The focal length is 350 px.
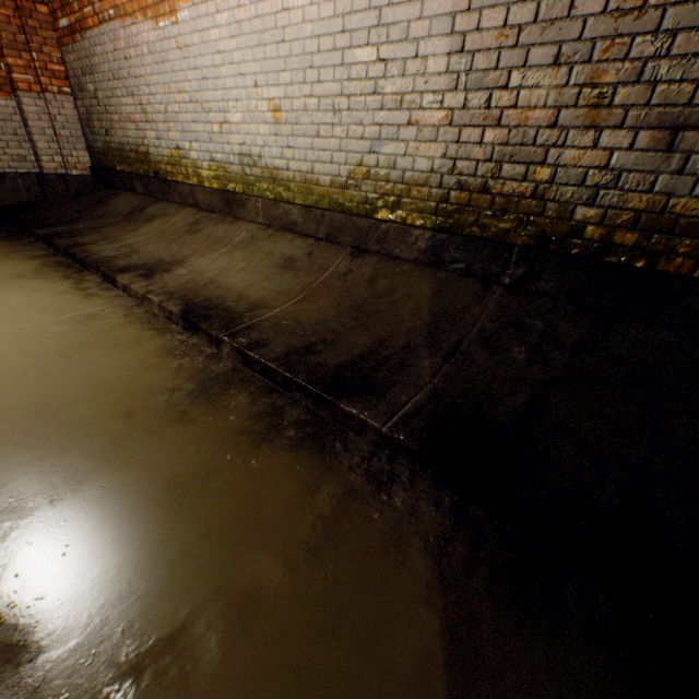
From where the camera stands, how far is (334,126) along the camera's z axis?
281 cm

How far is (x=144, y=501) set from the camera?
1.30 meters

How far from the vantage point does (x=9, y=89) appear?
521 cm

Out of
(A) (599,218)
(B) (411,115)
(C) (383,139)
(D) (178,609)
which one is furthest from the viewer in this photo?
(C) (383,139)

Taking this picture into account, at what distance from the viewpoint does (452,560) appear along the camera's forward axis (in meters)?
1.18

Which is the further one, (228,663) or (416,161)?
(416,161)

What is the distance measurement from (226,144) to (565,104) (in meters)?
3.17

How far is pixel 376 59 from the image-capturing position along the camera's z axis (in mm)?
2420

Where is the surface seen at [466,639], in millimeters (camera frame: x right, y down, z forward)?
(331, 818, 986)

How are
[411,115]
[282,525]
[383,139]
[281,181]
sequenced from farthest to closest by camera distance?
[281,181] → [383,139] → [411,115] → [282,525]

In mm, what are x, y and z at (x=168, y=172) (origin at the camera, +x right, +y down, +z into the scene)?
(-2380, -2337, 4602)

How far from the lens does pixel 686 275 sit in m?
1.82

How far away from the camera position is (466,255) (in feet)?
7.88

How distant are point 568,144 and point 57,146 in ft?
23.9

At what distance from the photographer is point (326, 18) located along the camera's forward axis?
2533mm

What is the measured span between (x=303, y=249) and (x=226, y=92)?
6.11ft

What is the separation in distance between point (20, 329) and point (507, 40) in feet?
11.5

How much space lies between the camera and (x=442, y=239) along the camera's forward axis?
2471 millimetres

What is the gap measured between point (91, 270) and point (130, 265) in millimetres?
476

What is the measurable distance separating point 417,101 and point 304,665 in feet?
9.63

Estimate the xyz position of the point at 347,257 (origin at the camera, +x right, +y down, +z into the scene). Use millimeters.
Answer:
(-13, -749, 2838)

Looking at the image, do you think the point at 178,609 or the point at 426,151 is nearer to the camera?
the point at 178,609

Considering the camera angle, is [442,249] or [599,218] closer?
[599,218]
